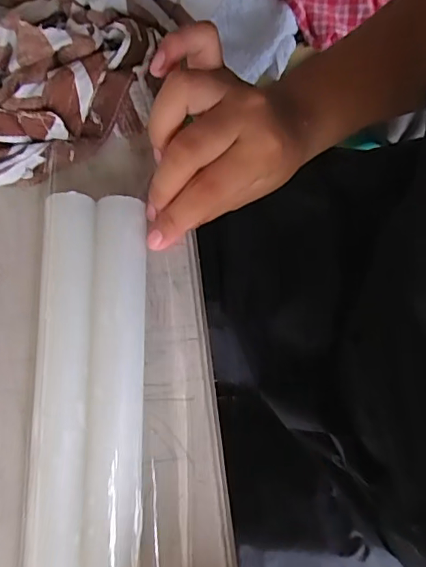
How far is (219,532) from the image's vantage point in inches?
10.79

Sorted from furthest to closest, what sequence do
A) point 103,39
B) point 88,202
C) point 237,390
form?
point 237,390 → point 103,39 → point 88,202

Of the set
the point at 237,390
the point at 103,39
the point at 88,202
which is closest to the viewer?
the point at 88,202

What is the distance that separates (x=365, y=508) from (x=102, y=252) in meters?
0.31

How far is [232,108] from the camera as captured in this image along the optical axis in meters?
0.26

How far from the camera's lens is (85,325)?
0.879 ft

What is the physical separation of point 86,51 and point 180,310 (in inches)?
6.32

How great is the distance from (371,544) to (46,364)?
0.31m

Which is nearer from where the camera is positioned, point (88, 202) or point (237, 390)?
point (88, 202)

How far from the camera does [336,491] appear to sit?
42.0cm

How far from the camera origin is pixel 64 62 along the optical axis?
1.004 ft

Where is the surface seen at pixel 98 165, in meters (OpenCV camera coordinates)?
(-0.071, -0.070, 0.313)

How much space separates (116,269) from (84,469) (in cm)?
10.7

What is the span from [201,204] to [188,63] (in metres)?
0.07

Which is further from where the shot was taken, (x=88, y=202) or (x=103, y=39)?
(x=103, y=39)

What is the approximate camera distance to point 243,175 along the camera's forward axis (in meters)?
0.27

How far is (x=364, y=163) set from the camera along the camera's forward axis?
447 mm

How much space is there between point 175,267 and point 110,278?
0.04 m

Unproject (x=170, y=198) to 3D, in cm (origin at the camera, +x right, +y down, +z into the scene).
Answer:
(-2.3, -4.3, 26.9)

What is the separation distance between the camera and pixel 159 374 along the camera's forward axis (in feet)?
0.95

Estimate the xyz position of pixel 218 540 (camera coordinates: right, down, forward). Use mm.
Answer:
(3, 145, 273)

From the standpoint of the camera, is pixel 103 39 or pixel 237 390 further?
pixel 237 390

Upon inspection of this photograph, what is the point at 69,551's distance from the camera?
24.4cm
